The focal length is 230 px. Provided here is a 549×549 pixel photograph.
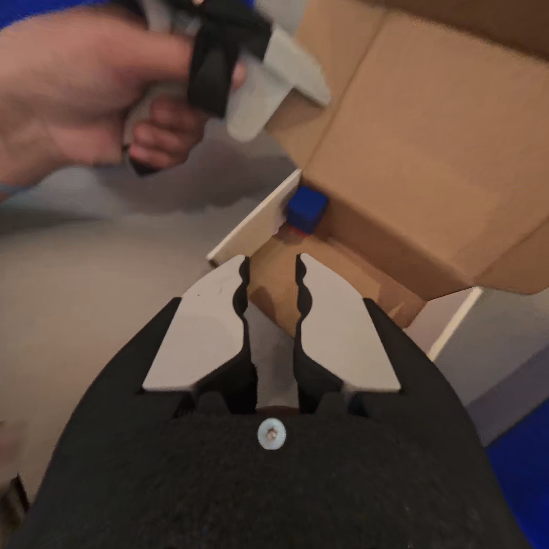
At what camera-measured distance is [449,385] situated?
0.205 ft

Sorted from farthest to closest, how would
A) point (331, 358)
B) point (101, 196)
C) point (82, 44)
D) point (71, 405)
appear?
point (101, 196) > point (71, 405) > point (82, 44) > point (331, 358)

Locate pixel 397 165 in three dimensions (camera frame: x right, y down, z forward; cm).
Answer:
(8.2, -7.3, 15.4)

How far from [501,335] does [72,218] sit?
0.43 metres

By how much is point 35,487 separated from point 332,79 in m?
0.37

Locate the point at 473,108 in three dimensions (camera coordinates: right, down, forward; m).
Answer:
(0.113, -0.094, 0.131)

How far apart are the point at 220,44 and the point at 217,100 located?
23 millimetres

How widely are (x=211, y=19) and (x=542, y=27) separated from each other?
0.507 ft

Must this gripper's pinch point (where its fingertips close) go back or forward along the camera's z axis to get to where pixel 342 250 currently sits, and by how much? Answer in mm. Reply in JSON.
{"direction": "forward", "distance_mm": 80}

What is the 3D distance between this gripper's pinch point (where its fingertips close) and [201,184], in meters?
0.16

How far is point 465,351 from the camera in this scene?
0.636 feet

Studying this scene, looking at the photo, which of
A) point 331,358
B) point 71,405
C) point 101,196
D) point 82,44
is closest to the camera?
point 331,358

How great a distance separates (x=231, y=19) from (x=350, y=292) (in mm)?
143

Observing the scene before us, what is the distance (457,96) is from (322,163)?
0.274ft

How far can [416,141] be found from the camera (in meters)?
0.15

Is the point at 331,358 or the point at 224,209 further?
the point at 224,209

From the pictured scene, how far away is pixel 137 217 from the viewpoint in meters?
0.24

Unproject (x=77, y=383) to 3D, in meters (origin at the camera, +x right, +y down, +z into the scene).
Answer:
(-0.169, 0.094, 0.197)

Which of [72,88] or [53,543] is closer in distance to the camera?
[53,543]

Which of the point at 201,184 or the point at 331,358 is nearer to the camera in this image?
the point at 331,358

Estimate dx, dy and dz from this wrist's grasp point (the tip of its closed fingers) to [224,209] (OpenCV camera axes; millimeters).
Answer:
(-51, -59, 98)

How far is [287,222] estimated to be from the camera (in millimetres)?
233

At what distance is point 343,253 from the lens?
0.731 feet

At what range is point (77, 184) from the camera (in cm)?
25.6

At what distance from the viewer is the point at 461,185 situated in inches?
5.54

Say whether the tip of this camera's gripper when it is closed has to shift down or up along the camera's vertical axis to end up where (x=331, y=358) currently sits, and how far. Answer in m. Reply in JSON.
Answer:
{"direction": "down", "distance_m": 0.035}

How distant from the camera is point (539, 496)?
0.12m
